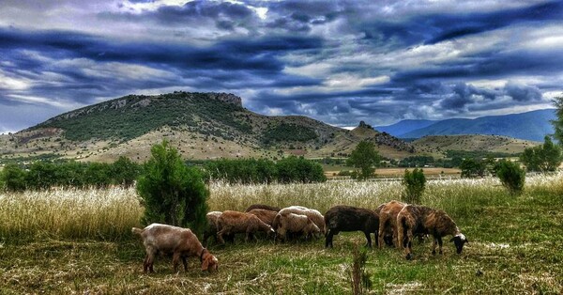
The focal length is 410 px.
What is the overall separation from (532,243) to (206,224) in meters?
8.22

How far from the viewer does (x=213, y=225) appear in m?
11.4

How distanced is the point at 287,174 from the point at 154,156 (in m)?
44.7

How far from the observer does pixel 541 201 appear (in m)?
18.8

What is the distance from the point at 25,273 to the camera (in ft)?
25.4

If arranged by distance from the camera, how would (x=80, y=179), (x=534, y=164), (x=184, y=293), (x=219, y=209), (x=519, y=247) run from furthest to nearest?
1. (x=534, y=164)
2. (x=80, y=179)
3. (x=219, y=209)
4. (x=519, y=247)
5. (x=184, y=293)

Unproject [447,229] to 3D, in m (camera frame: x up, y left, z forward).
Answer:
(-1.95, -3.93, 9.71)

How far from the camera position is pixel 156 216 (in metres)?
10.2

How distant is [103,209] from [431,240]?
9721mm

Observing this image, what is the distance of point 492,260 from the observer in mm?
8453

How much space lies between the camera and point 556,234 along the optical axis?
444 inches

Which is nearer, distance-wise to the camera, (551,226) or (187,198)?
(187,198)

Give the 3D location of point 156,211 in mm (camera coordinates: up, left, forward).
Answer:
(-1610, 3137, 10250)

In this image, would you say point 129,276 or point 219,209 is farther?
point 219,209

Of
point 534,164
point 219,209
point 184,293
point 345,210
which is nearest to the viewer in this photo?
point 184,293

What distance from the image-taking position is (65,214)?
36.7 ft

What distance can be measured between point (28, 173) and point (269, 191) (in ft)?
100

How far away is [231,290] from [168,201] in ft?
14.4

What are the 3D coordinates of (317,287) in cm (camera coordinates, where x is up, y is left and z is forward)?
(-227, -59, 664)

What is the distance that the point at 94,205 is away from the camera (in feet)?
38.4

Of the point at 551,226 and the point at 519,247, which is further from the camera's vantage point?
the point at 551,226

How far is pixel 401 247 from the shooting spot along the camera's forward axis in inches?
388

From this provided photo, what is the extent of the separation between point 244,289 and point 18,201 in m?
8.72
